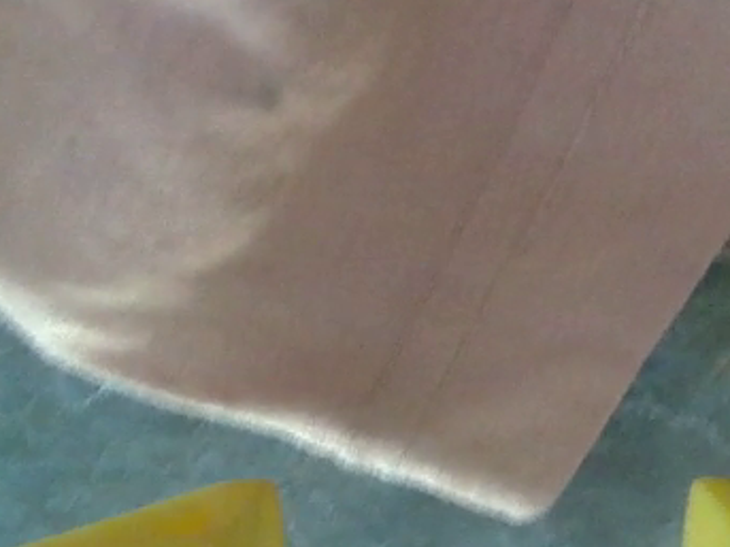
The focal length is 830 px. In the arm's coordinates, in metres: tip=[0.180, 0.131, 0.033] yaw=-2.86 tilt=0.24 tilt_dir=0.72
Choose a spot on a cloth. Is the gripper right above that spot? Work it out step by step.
Cloth: at (335, 60)
Spot straight below the gripper: (513, 396)
Error right in the image ≈ -0.019 m
Error up in the image ≈ 0.047 m
Image right, in the arm's axes = (cos(yaw), sin(yaw)) = (cos(-2.86), sin(-2.86)) = (-0.961, -0.278)
Image up, in the arm's axes = (-sin(yaw), cos(yaw)) = (0.278, -0.961)
Move = error right × image right + error up × image up = -0.019 × (-0.961, -0.278) + 0.047 × (0.278, -0.961) = (0.031, -0.040) m
Target = tip + move = (0.180, 0.131) + (0.031, -0.040) = (0.211, 0.091) m
Length of the move = √(0.031² + (-0.040)²) = 0.051 m
Lined up (within 0.02 m)? 0.051 ≥ 0.02, so no
